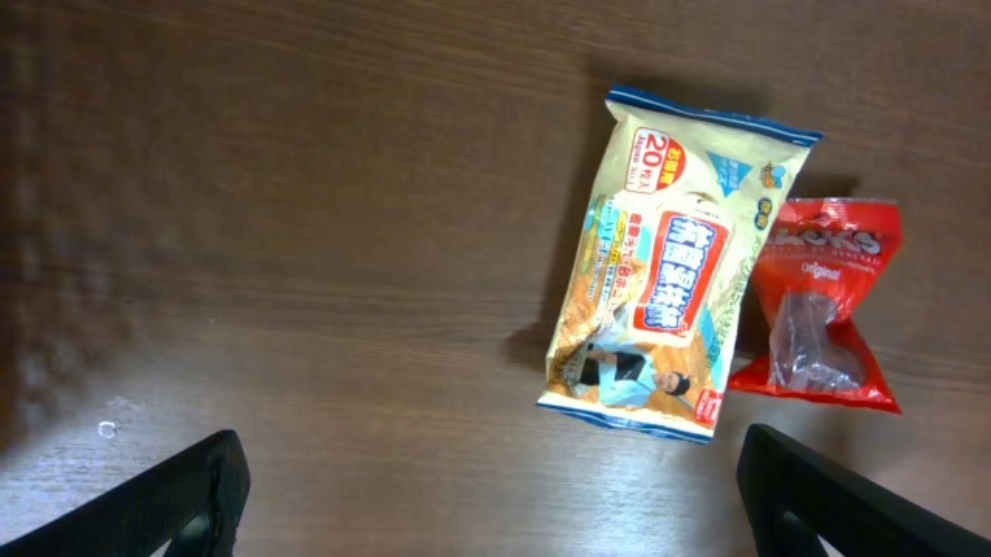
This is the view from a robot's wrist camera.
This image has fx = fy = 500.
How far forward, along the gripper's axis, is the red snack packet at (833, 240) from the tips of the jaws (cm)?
25cm
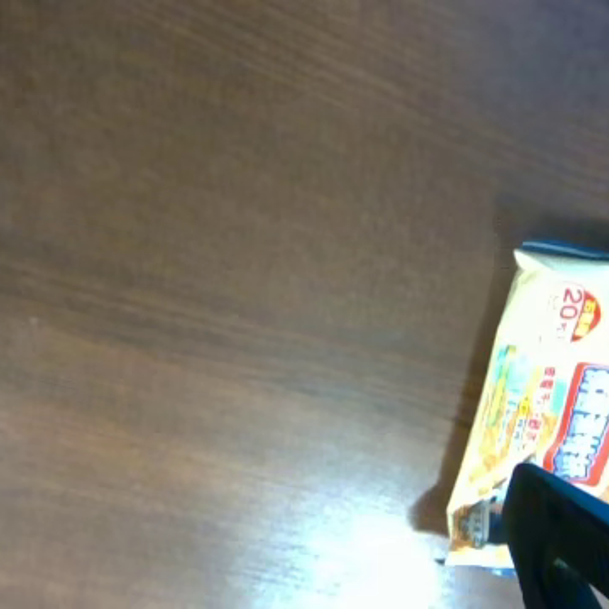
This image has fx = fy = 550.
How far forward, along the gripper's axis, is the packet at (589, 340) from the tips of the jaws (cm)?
21cm
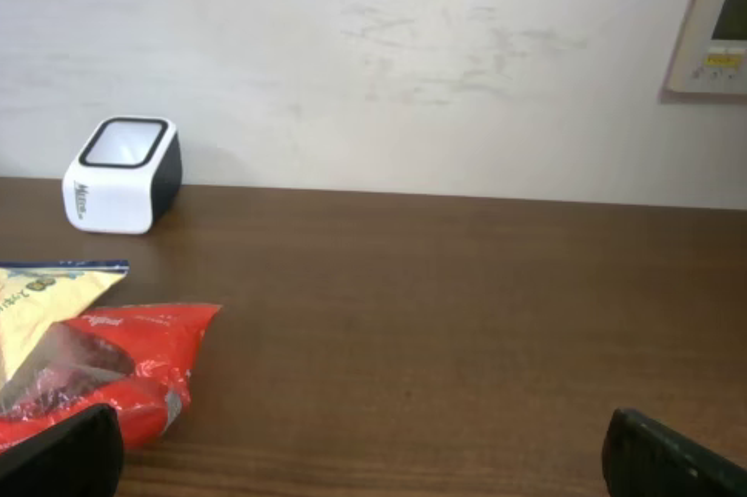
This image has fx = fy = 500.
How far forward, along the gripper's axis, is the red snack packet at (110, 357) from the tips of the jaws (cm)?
17cm
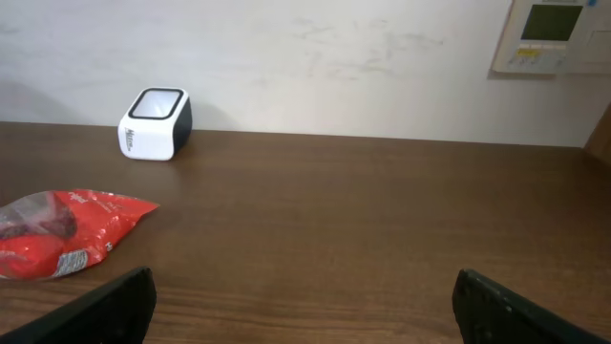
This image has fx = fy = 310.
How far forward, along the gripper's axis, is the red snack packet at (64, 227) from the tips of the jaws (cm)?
18cm
